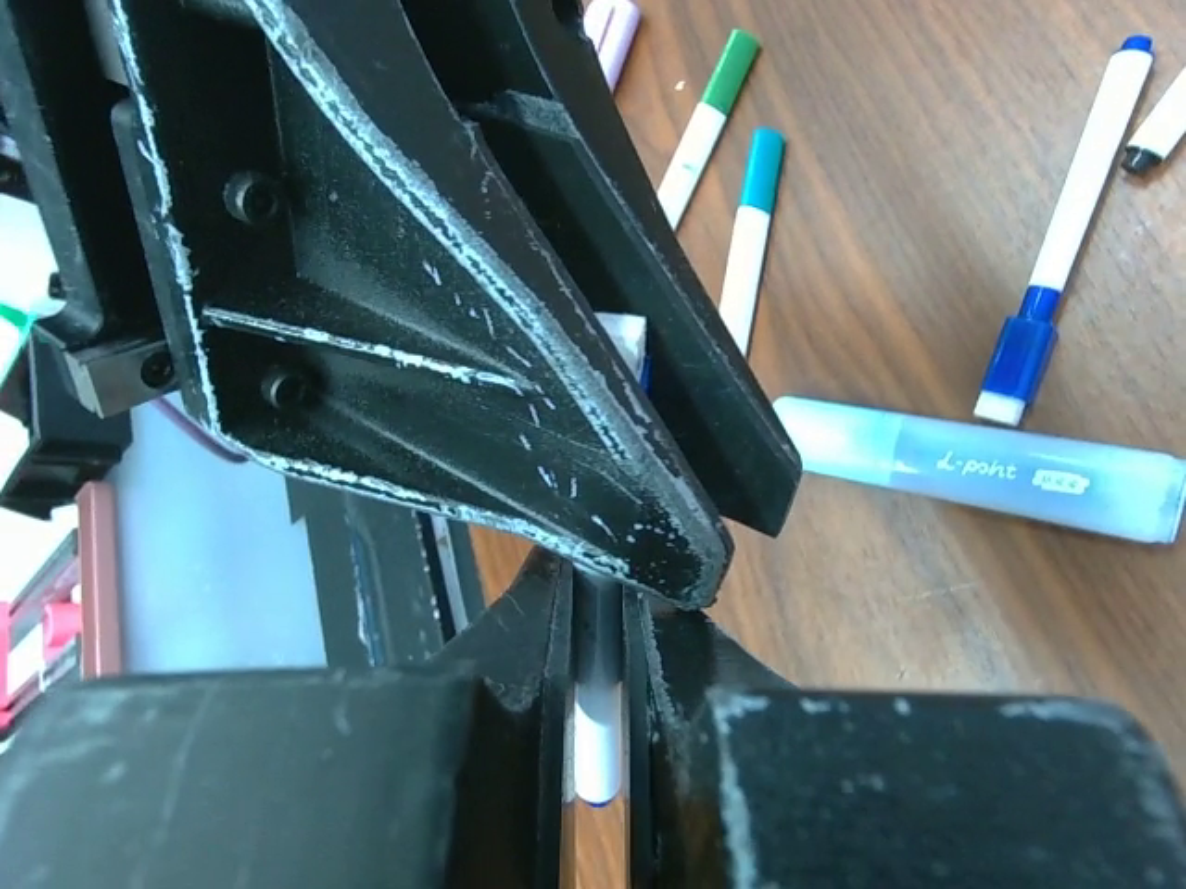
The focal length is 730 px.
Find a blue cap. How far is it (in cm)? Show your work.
Position in the image: (760, 189)
Endpoints: (756, 208), (771, 130)
Span in the image = √((771 − 756)² + (208 − 130)²) = 79 px
Actual span ≈ 3.0 cm
Depth = focal length × actual span ÷ span in the image = 730 × 3.0 ÷ 79 = 27.7 cm
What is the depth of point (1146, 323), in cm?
19.8
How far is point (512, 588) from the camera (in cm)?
10.7
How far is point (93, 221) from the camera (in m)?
0.10
